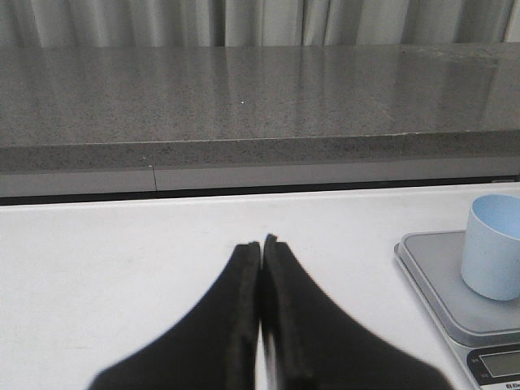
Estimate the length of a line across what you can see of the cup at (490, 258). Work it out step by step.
True span ≈ 9.8 cm
Opposite edges: (490, 195), (490, 297)
Span in the image = 297 − 195 = 102 px
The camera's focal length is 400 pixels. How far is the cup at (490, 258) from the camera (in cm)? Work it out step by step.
Distance from the camera = focal length × true span ÷ span in the image = 400 × 9.8 ÷ 102 = 38.4 cm
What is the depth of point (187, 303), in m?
0.430
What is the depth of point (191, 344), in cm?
6.8
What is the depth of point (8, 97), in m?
0.720
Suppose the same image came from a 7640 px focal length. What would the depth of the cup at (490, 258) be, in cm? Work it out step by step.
Distance from the camera = focal length × true span ÷ span in the image = 7640 × 9.8 ÷ 102 = 734.0 cm
